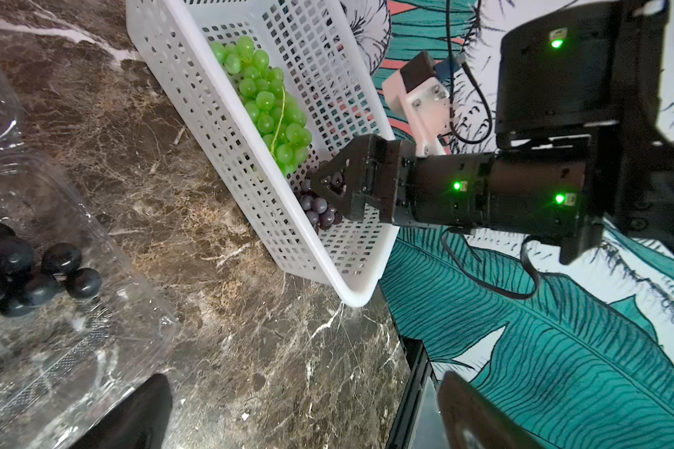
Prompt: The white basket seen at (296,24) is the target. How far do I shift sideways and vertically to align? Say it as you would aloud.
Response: left by one centimetre and up by fifteen centimetres

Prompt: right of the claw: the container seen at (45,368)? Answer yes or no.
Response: no

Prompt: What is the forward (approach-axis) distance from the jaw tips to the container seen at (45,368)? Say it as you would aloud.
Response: six centimetres

